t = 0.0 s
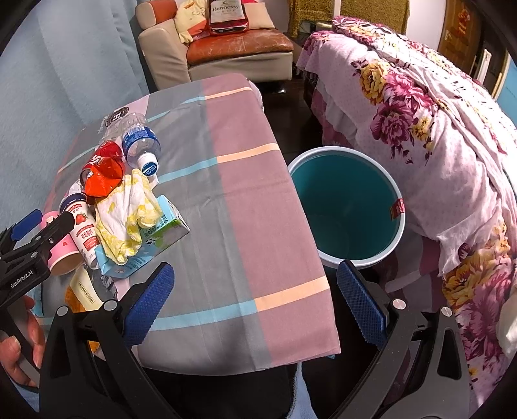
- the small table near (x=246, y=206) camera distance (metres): 0.252
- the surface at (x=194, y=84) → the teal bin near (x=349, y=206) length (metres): 0.515
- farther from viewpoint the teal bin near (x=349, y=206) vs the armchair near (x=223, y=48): armchair
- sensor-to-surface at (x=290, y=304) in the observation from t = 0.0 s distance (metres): 0.193
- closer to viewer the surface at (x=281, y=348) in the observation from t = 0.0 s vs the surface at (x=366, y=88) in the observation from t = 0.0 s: surface at (x=281, y=348) in the observation from t = 0.0 s
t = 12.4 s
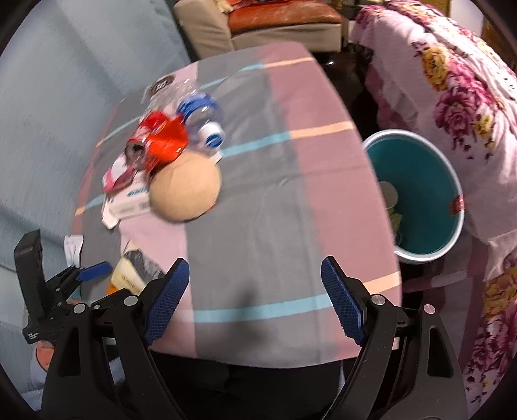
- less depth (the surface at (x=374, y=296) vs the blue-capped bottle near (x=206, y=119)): surface at (x=374, y=296)
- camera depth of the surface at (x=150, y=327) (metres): 0.062
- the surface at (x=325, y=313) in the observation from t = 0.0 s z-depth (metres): 0.185
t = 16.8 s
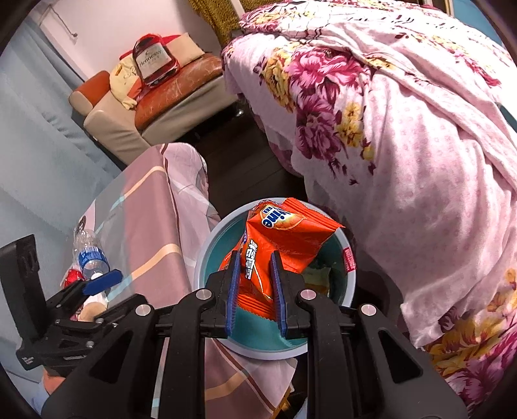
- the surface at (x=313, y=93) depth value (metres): 0.235
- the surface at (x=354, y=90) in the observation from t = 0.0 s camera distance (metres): 0.425
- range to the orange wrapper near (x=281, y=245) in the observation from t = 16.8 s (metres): 0.123
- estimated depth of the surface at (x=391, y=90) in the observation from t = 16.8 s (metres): 0.154
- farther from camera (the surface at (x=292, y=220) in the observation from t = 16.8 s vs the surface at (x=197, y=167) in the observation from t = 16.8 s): surface at (x=197, y=167) in the observation from t = 16.8 s
